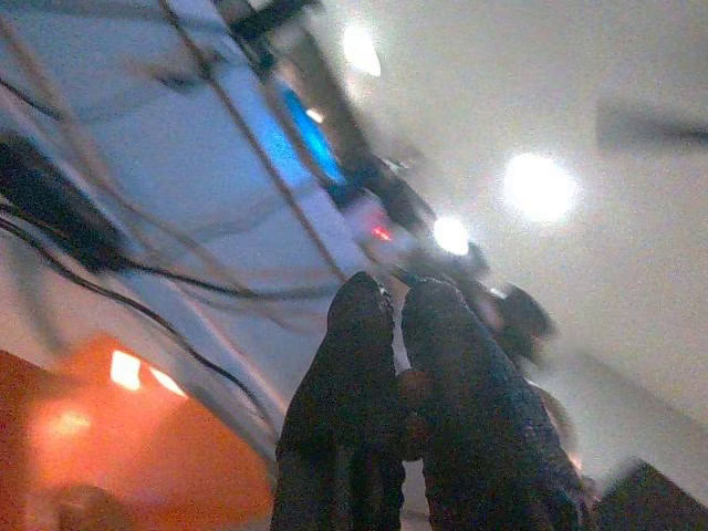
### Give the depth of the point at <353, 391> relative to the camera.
Looks like 2.5 in.

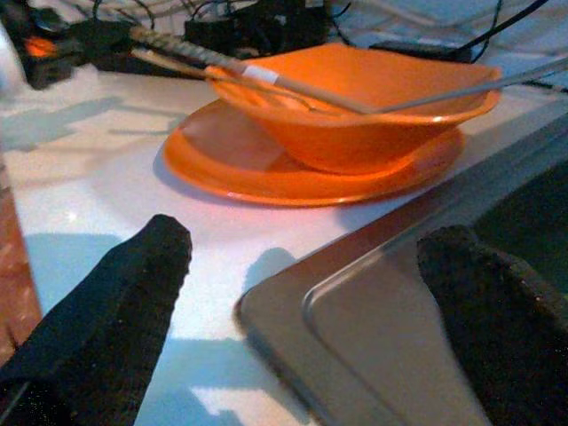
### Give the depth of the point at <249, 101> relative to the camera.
Looks like 10.1 in.

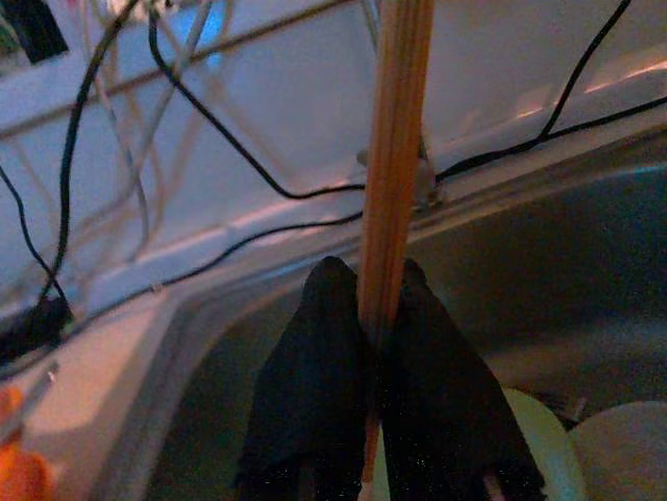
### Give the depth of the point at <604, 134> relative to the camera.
Looks like 15.8 in.

